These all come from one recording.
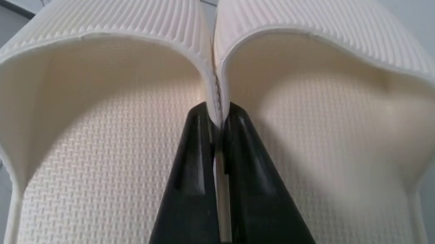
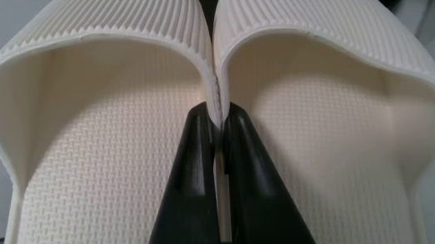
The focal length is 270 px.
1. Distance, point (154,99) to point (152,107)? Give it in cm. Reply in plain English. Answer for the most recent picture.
It's about 0.8 cm.
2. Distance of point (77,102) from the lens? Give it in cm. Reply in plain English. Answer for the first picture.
Roughly 20.8 cm from the viewpoint.
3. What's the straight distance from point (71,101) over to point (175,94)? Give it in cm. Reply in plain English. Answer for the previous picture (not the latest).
roughly 8.2 cm
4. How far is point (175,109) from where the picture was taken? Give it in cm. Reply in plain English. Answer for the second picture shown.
I'd estimate 20.2 cm.
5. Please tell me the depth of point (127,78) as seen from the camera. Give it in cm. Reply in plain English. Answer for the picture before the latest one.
It's 22.9 cm away.
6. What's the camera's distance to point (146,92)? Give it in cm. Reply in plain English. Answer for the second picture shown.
Roughly 19.7 cm from the viewpoint.
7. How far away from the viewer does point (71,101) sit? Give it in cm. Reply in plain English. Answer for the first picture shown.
The camera is 20.6 cm from point (71,101).
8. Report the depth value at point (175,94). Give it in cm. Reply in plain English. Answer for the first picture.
Around 22.6 cm.
